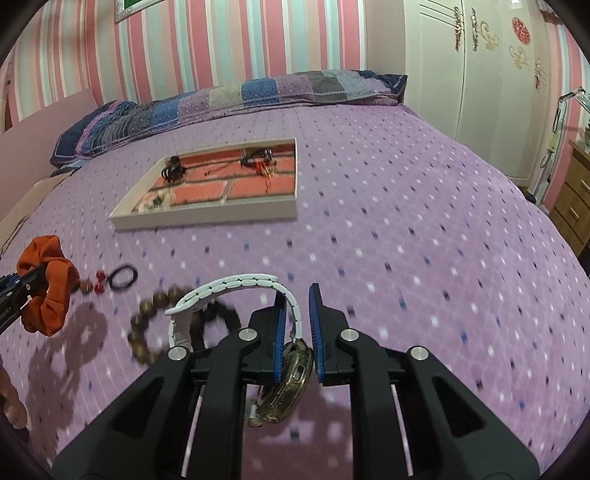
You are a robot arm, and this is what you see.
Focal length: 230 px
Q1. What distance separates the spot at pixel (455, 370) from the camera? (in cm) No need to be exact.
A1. about 13 cm

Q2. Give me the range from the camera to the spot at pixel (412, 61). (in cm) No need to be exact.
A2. about 77 cm

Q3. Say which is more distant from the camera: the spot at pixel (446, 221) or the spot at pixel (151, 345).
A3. the spot at pixel (446, 221)

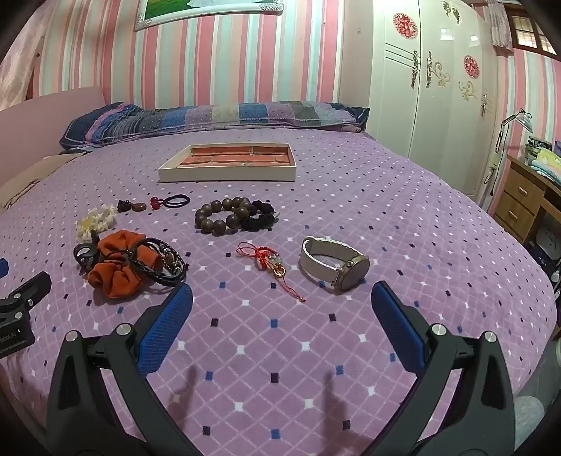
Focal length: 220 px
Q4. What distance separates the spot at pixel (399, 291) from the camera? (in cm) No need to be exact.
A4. about 21 cm

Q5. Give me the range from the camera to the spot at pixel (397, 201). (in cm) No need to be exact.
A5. about 41 cm

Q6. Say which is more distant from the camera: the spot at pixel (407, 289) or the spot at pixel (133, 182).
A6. the spot at pixel (133, 182)

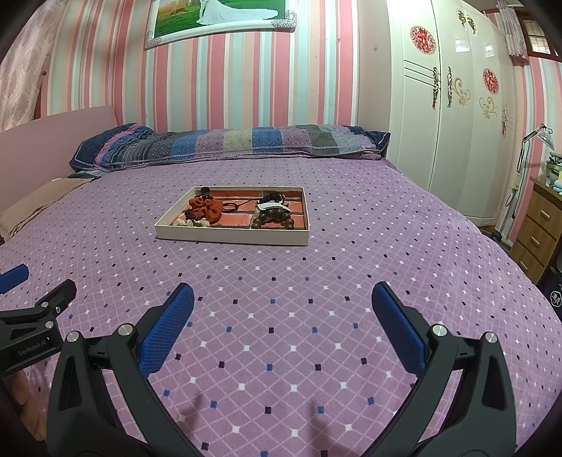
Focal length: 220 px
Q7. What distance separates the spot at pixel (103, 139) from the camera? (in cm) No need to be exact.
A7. about 117 cm

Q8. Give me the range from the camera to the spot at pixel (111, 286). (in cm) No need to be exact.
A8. about 28 cm

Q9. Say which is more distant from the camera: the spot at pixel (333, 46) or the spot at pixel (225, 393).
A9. the spot at pixel (333, 46)

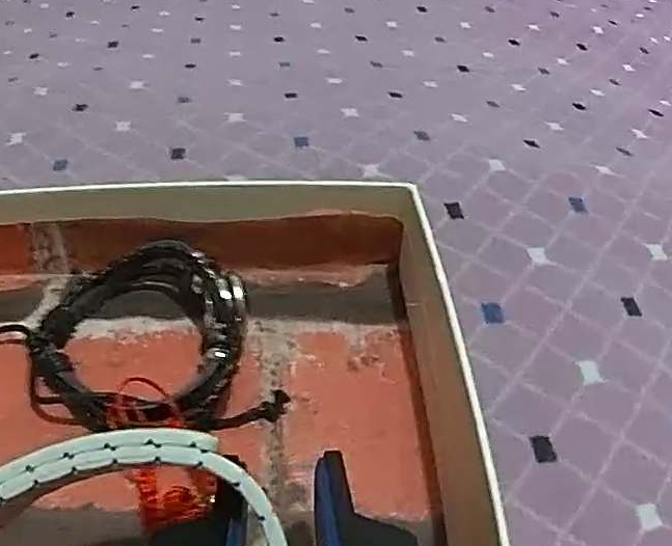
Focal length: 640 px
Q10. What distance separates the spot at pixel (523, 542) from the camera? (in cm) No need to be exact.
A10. about 15 cm

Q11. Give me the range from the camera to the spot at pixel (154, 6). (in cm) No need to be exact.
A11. about 44 cm

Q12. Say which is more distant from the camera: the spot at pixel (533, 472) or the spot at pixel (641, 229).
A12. the spot at pixel (641, 229)

